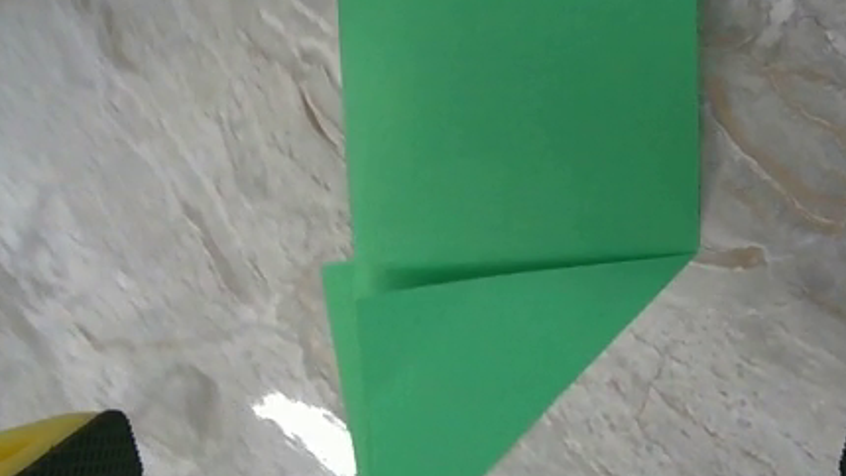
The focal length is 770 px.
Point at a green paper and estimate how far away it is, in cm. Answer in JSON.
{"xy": [522, 28], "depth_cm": 20.2}
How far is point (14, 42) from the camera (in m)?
0.318
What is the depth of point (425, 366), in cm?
21.2
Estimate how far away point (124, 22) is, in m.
0.299
